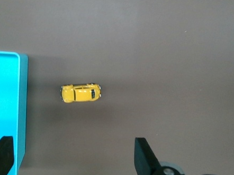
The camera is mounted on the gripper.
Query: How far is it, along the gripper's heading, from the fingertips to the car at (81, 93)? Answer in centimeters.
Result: 36.9 centimeters.
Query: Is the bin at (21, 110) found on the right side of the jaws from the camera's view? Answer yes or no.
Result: No.
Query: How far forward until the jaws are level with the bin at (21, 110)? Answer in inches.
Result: 13.6 inches.
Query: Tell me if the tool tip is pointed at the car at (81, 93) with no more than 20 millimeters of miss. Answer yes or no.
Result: No.
